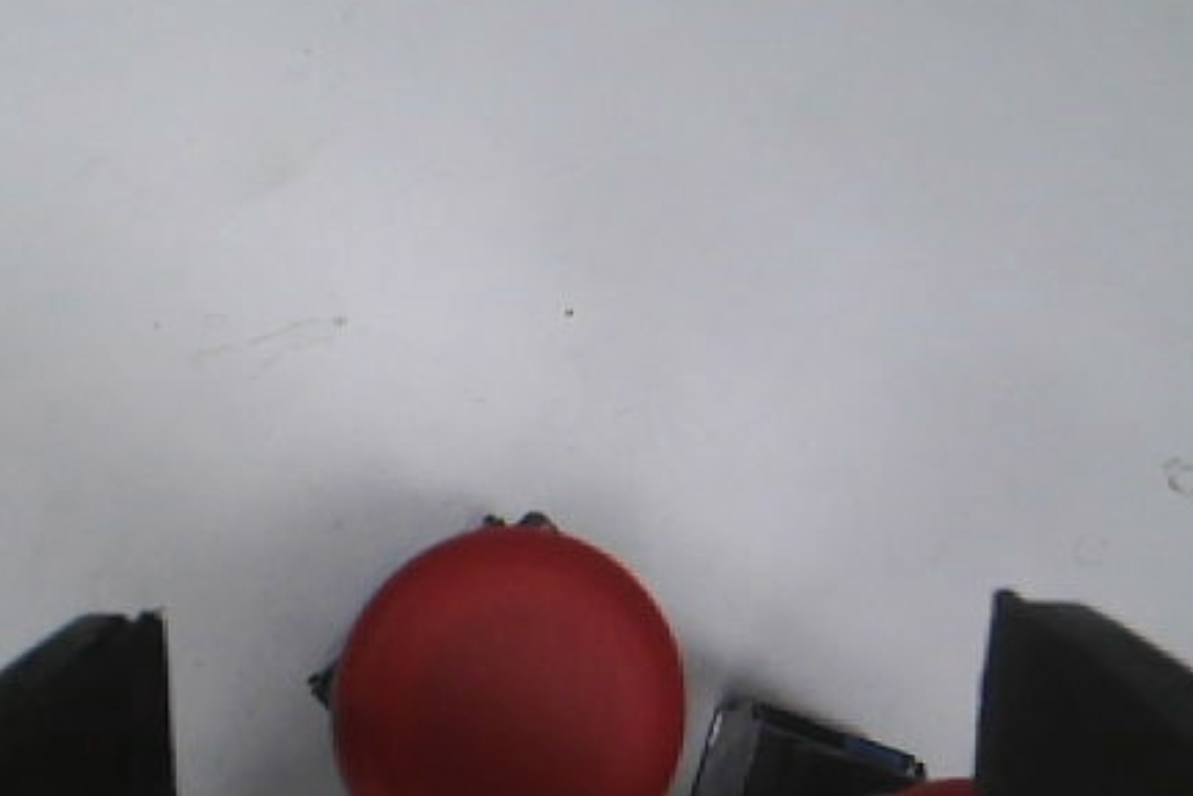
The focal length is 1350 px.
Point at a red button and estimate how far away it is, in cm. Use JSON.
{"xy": [508, 678], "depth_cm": 14.7}
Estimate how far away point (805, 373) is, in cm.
23.6
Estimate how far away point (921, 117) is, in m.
0.24
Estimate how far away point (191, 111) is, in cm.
22.4
